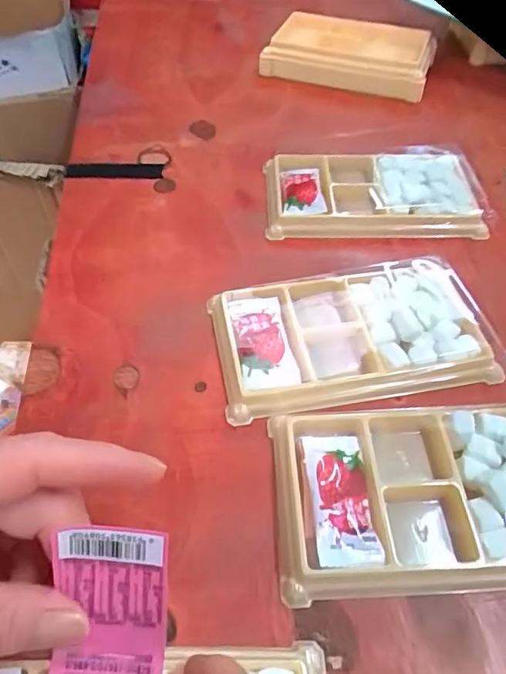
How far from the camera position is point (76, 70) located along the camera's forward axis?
1260 mm

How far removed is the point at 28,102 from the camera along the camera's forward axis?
44.39 inches

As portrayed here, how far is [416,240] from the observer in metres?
0.327

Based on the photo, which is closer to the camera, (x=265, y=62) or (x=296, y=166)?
(x=296, y=166)

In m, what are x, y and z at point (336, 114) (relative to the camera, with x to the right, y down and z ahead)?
(0.070, -0.186, 0.441)

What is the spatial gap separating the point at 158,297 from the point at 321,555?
6.43 inches

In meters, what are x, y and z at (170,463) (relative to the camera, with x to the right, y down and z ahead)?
(-0.037, 0.058, 0.240)

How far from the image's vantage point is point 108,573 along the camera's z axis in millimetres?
170

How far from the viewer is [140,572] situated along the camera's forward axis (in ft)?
0.555

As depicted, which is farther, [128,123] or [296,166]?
[128,123]

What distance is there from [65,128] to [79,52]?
0.260m

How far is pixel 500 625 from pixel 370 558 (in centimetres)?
5.2

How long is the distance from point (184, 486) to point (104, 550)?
0.226 ft

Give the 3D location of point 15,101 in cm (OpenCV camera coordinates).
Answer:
(-50.9, -50.4, 112.5)

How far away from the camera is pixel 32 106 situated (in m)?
1.134

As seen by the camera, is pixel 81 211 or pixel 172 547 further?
pixel 81 211

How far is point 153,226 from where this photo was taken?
33.3cm

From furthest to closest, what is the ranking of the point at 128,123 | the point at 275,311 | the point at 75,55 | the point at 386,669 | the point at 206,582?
the point at 75,55 > the point at 128,123 > the point at 275,311 > the point at 206,582 > the point at 386,669

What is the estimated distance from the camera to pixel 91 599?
17.2cm

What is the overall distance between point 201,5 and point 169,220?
410mm

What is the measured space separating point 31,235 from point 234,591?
438mm

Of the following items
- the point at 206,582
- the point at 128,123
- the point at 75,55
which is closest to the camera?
the point at 206,582

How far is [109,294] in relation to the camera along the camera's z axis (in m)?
0.298
